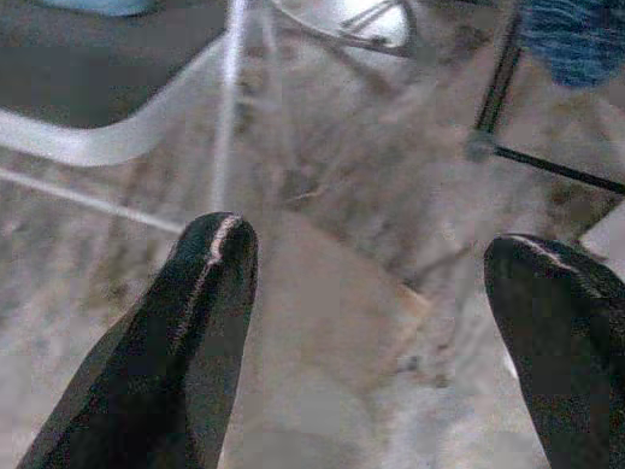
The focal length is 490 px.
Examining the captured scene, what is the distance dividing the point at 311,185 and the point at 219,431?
93.5 cm

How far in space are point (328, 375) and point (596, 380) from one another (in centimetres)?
75.1

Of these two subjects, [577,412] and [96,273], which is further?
[96,273]

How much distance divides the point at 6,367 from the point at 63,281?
6.09 inches

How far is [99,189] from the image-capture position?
3.247ft

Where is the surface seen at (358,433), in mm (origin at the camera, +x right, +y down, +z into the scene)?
(69, 295, 732)

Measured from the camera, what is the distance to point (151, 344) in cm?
6.3

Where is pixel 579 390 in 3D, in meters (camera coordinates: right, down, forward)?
(0.038, 0.022, 0.067)

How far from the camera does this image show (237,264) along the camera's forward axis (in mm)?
84

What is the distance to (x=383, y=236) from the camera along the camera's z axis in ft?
3.058

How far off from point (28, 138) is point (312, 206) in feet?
1.802

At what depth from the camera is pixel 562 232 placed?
94.3 centimetres

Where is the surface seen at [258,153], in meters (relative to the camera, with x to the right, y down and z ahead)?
(-0.115, -0.174, 1.059)

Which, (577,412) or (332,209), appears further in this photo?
(332,209)

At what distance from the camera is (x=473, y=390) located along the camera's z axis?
2.526ft

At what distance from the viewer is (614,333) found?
63 millimetres

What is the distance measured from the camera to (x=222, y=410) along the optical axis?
81 mm

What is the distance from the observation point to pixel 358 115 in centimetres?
114.2

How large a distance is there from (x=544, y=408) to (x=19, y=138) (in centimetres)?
55.9

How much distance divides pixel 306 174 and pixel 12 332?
58.5 cm

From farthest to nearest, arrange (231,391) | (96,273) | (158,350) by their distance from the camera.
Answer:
(96,273)
(231,391)
(158,350)

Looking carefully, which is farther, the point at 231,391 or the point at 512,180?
the point at 512,180

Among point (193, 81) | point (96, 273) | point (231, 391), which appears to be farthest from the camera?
point (96, 273)
